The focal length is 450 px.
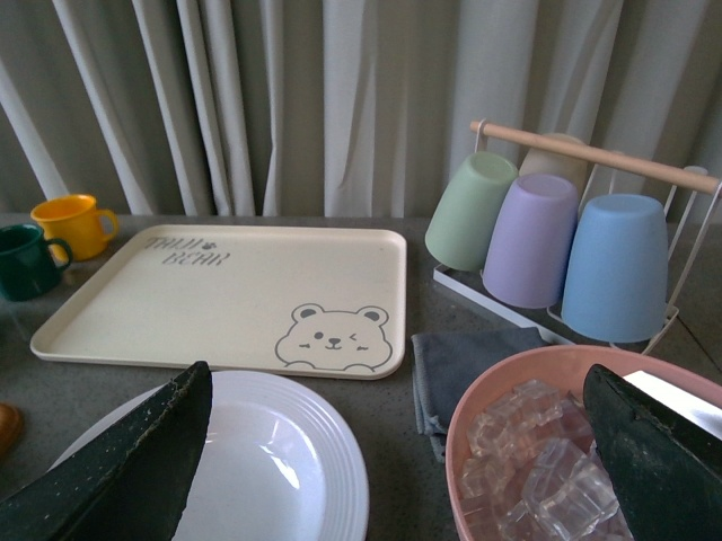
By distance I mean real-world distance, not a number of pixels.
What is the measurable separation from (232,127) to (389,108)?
0.702ft

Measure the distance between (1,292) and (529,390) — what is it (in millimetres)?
585

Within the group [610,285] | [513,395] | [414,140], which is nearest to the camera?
[513,395]

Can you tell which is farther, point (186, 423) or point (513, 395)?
point (513, 395)

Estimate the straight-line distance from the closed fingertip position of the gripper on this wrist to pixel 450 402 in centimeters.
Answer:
28.6

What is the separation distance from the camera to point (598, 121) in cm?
57.5

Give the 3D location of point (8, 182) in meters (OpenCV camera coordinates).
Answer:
(-0.566, -0.150, 0.714)

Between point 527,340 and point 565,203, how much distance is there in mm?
137

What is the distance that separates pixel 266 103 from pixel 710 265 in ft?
1.984

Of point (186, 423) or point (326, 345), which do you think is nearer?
point (186, 423)

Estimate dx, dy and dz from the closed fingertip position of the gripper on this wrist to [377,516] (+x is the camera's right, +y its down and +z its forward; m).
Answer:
(0.003, 0.140, 0.200)

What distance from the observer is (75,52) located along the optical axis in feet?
1.841

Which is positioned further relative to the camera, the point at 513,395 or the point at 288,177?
the point at 288,177

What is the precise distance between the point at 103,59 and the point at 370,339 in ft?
1.665

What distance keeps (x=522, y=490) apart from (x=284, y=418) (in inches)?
6.79

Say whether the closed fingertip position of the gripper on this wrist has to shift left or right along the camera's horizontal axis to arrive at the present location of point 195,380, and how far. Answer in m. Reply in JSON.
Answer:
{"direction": "left", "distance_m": 0.041}

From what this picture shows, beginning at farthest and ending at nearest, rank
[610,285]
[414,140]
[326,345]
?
[414,140] → [326,345] → [610,285]

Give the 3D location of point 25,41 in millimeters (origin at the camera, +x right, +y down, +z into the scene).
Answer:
(-440, -308, 585)

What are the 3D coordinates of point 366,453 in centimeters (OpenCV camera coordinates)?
(0.4, 13.6, 34.1)

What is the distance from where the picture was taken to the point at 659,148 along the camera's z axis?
591 mm

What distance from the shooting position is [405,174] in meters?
0.637

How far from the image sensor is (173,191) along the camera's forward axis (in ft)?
2.319

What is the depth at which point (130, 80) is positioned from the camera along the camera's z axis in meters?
0.612

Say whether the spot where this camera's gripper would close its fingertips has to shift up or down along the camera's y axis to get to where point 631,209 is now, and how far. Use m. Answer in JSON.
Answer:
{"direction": "up", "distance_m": 0.072}

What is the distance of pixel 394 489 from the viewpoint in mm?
316

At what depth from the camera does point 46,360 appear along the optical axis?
436 millimetres

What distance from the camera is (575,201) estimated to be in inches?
14.13
